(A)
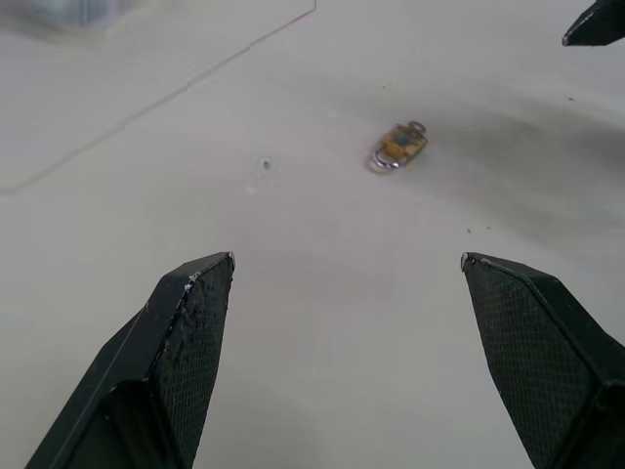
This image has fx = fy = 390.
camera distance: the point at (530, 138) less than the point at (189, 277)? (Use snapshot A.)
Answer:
nope
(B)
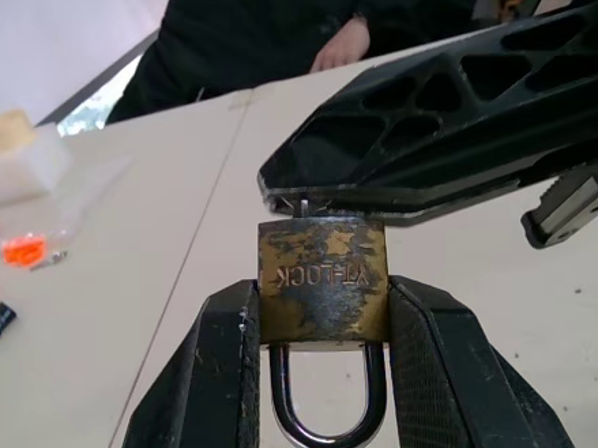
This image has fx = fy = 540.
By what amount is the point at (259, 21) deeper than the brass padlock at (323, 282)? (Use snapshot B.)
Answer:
0.851 meters
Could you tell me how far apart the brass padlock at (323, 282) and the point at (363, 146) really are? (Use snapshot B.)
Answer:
0.026 meters
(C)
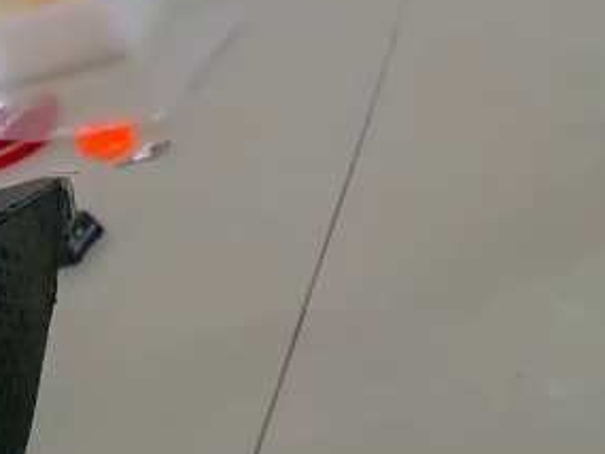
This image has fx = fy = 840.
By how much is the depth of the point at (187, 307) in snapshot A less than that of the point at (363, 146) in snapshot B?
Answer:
0.030 meters
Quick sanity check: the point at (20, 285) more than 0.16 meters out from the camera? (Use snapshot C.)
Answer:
nope
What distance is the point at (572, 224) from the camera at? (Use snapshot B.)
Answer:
0.136 meters
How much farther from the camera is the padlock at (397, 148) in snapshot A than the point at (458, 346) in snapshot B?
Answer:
0.168 meters
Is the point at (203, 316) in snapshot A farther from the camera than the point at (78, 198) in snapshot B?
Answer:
nope
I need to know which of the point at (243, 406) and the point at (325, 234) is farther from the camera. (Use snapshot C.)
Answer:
the point at (325, 234)
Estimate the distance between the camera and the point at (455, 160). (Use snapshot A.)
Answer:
0.243 meters
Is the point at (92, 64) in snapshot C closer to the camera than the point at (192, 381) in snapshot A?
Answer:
nope
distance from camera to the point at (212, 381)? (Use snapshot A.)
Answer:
0.080 meters
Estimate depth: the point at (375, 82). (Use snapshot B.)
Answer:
0.100 meters
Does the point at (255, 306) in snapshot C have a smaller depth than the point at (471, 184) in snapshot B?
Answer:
nope
